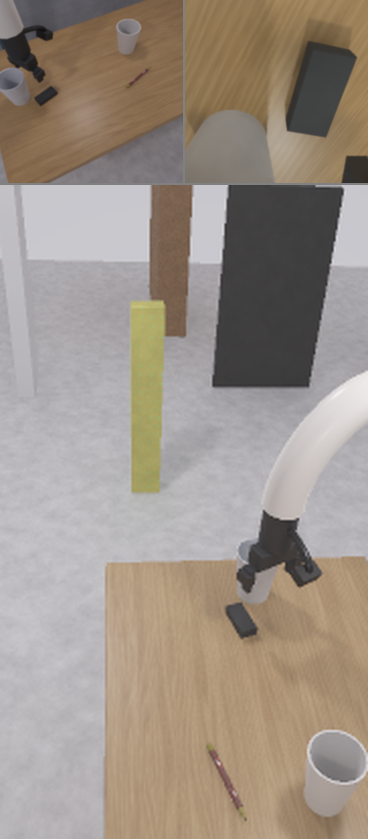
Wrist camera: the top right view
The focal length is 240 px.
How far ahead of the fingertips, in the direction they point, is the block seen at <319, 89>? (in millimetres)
Around 71 mm
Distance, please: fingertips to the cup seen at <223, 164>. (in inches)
Around 1.2 in
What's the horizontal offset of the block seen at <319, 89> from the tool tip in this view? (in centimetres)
4.7 cm to the right
